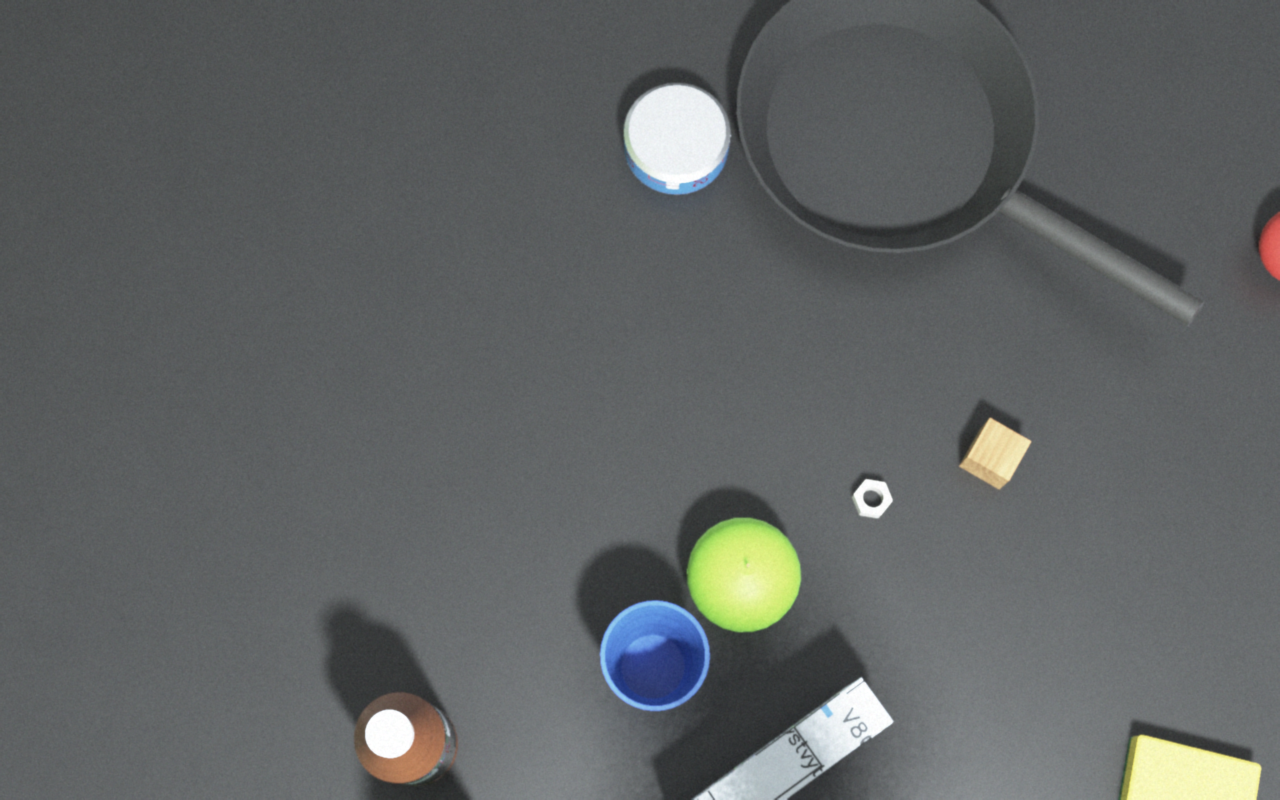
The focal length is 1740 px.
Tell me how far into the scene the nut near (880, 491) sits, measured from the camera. The depth is 1.34 meters.
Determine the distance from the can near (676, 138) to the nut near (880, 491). That's roughly 0.32 meters.
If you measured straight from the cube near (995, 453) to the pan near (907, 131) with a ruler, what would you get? I'd say 0.28 meters.
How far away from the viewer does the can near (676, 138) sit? Around 1.38 meters.
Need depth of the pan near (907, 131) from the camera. About 1.42 meters.
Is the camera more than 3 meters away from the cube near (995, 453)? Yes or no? no
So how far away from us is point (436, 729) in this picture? Looks like 1.19 meters.
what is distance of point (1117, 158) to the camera Approximately 1.42 meters.
